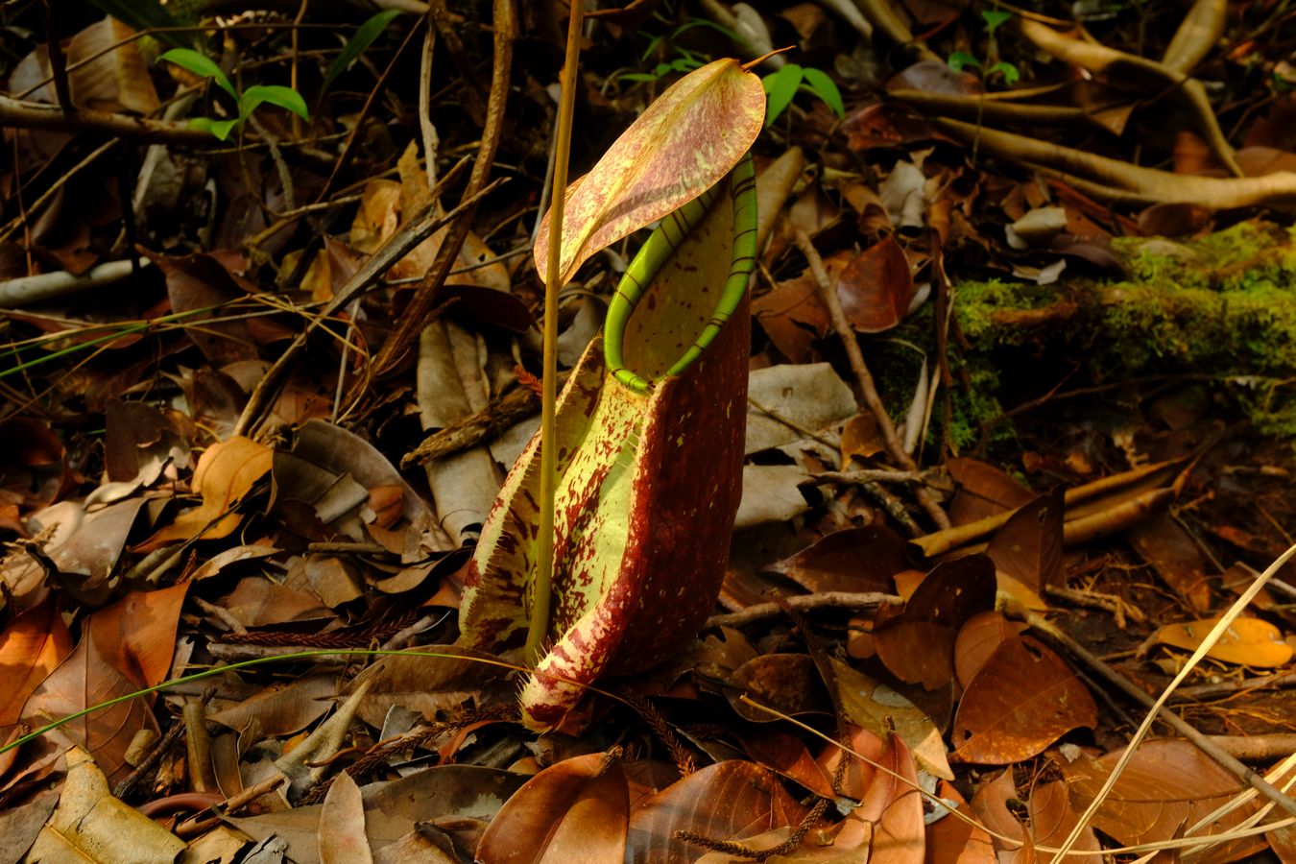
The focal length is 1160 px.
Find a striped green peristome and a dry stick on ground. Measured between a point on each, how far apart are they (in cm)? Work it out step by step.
Striped green peristome: at (662, 254), depth ≈ 39.6 cm
Dry stick on ground: at (866, 377), depth ≈ 56.3 cm
Offset in the image plane ≈ 10.7 cm
Depth offset = 56.3 - 39.6 = 16.7 cm
Distance = √(offset in the image plane² + depth offset²) = √(10.7² + 16.7²) = 19.8 cm
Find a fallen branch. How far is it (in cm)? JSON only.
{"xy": [804, 607], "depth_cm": 45.6}
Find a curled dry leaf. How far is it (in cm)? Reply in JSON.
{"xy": [1019, 705], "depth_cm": 44.2}
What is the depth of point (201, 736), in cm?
40.2
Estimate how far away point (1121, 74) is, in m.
0.748
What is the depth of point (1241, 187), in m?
0.708
